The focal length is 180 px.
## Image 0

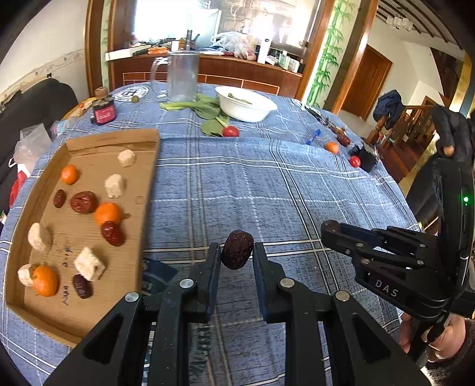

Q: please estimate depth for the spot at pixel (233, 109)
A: 36.1 centimeters
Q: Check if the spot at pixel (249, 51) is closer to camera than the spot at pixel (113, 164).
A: nope
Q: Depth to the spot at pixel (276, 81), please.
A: 81.3 centimeters
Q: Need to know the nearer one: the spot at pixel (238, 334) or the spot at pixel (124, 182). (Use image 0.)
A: the spot at pixel (238, 334)
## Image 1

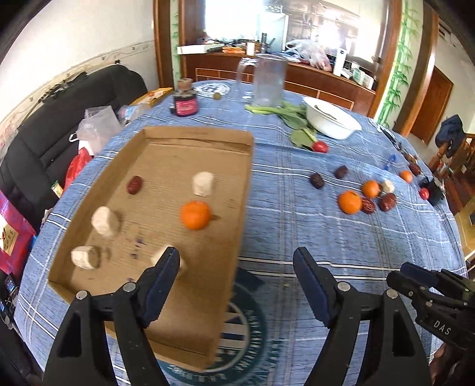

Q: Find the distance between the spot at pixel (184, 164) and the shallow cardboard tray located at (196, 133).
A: 5.7 centimeters
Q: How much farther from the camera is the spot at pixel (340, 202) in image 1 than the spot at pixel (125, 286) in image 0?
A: 8.8 centimeters
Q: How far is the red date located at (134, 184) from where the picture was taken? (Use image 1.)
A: 22.4 centimeters
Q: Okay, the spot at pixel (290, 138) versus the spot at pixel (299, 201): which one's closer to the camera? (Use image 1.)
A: the spot at pixel (299, 201)
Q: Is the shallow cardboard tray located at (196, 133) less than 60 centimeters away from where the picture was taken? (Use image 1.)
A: yep
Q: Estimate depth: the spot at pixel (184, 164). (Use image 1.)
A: 27.5 centimeters
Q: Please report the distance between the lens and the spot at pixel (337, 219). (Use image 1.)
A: 22.5 centimeters
